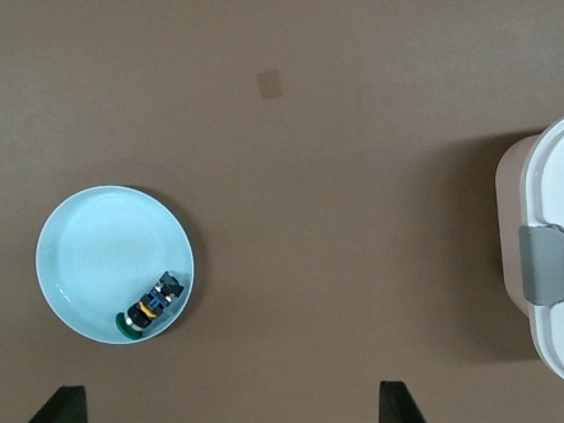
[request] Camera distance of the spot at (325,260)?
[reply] 22.1 in
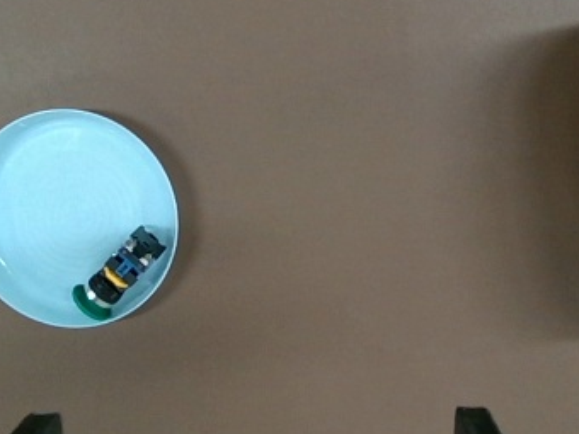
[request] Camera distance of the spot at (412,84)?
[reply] 20.6 in
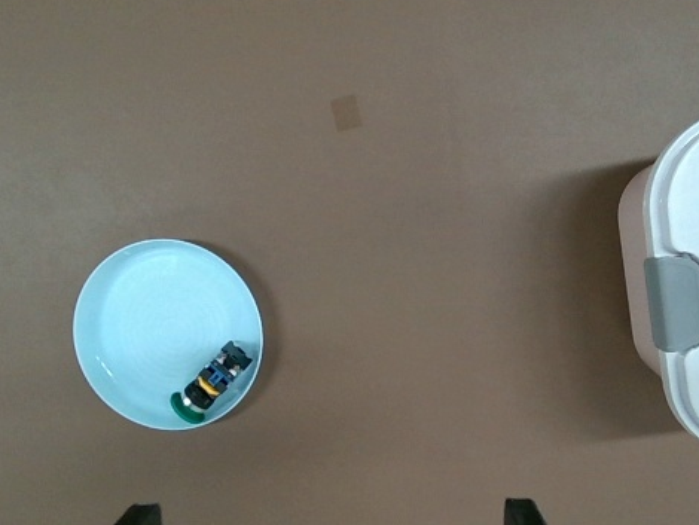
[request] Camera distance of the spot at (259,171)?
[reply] 21.6 in
